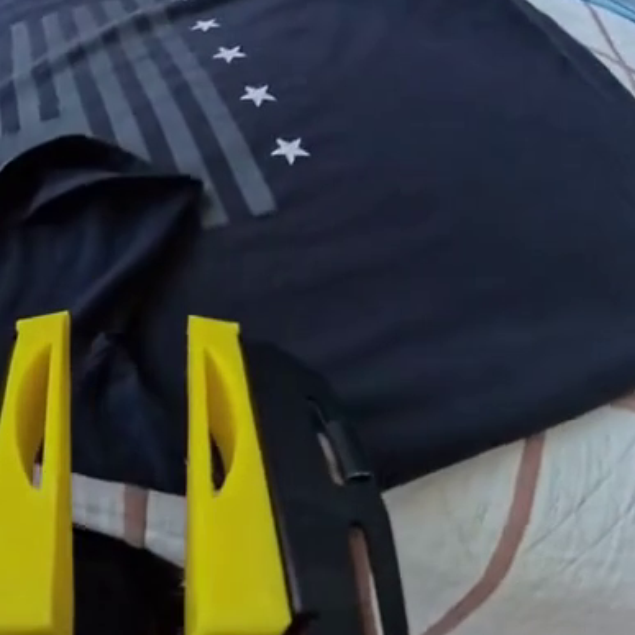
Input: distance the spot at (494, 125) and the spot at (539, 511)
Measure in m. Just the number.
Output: 0.236
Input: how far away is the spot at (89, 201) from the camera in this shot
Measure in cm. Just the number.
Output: 21.4
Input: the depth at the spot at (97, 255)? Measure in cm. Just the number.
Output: 20.5
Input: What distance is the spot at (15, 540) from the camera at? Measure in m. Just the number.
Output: 0.052
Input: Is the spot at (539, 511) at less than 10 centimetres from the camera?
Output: No.
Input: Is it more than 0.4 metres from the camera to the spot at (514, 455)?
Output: No.
